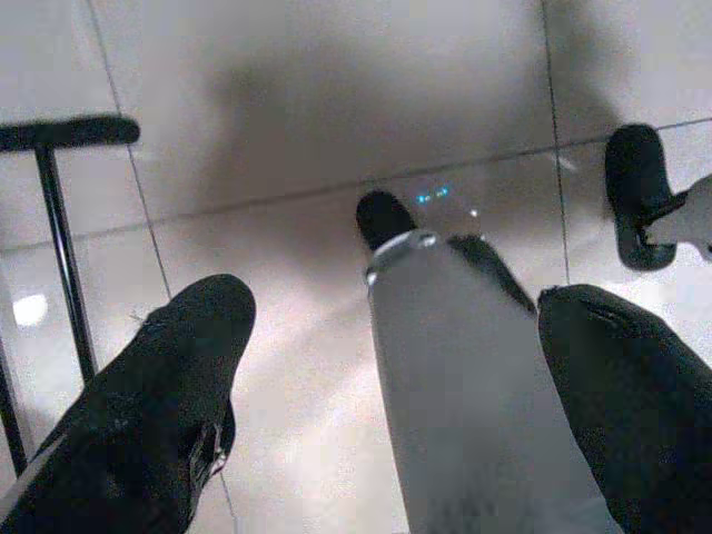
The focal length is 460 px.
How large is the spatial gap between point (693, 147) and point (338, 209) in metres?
0.454

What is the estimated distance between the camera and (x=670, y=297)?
23.90 inches

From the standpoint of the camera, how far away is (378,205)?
547mm

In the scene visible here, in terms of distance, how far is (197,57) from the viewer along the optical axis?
1.720 ft

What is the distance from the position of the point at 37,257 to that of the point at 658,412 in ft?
2.014

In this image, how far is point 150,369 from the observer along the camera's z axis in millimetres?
66

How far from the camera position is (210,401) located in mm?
77

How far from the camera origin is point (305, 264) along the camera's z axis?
581 millimetres

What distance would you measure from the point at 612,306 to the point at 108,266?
23.79 inches

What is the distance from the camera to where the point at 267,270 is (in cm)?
58.5

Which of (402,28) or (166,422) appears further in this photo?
(402,28)

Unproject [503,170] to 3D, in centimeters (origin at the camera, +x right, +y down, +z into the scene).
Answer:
(18.1, -12.1, 57.3)

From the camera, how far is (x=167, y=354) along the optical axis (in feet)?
0.227

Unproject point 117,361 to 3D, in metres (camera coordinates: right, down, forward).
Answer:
(-0.037, 0.015, 0.069)

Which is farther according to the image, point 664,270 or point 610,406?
point 664,270

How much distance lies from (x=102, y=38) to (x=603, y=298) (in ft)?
2.026

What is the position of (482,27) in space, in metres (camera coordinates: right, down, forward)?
(0.145, -0.282, 0.533)

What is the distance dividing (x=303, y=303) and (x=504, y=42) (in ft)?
1.319

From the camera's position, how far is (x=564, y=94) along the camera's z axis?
551mm

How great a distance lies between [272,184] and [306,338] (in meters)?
0.204

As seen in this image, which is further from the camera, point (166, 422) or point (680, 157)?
point (680, 157)
